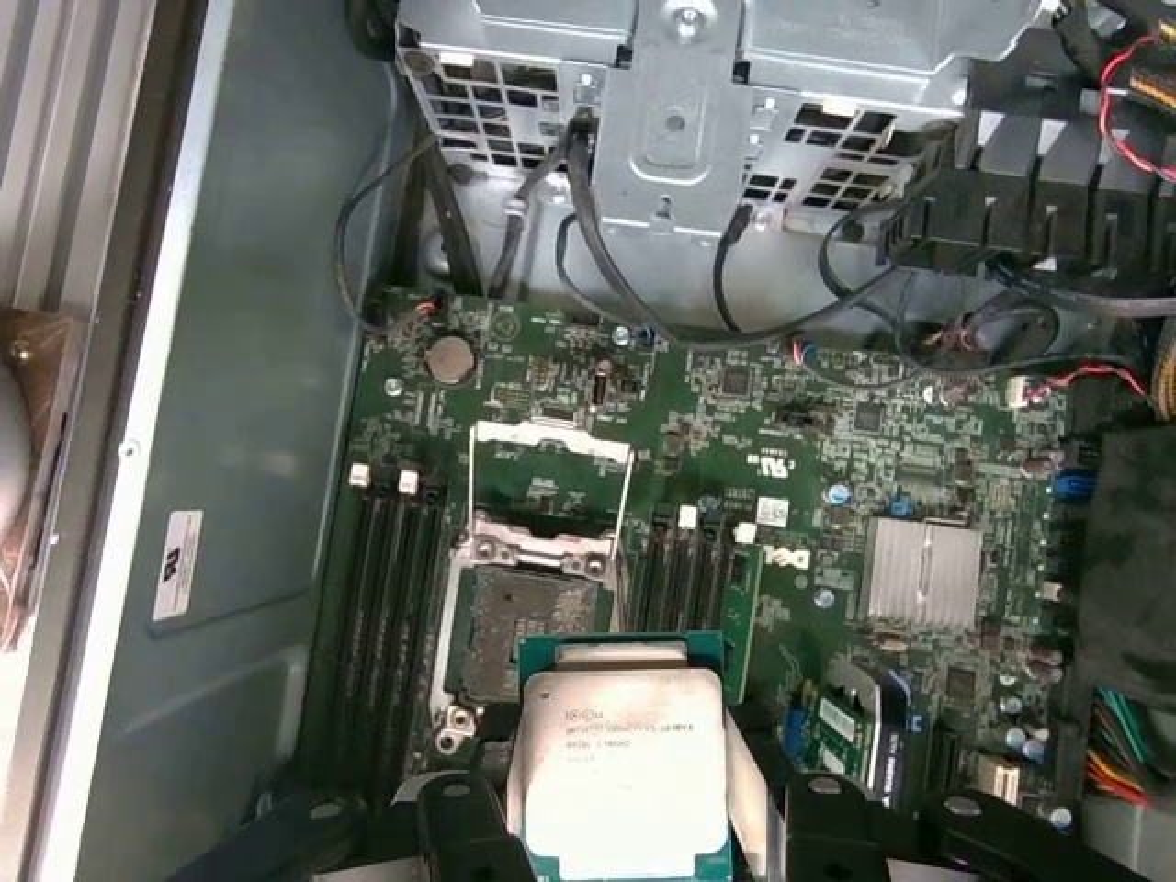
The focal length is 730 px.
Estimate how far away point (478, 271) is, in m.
0.34
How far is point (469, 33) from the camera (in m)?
0.24
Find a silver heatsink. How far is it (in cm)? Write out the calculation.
Position in the image: (921, 579)
Endpoints: (866, 567), (979, 581)
Span in the image = sqrt((979 - 866)^2 + (581 - 567)^2) = 114 px
Real span: about 4.7 cm
Distance from the camera = focal length * real span / span in the image = 730 * 4.7 / 114 = 30.1 cm
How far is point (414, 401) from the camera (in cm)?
31.6
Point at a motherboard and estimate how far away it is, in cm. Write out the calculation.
Position in the image: (557, 473)
Endpoints: (329, 545), (1045, 563)
Span in the image = sqrt((1045 - 329)^2 + (563 - 545)^2) = 716 px
Real span: about 30.5 cm
Distance from the camera = focal length * real span / span in the image = 730 * 30.5 / 716 = 31.1 cm
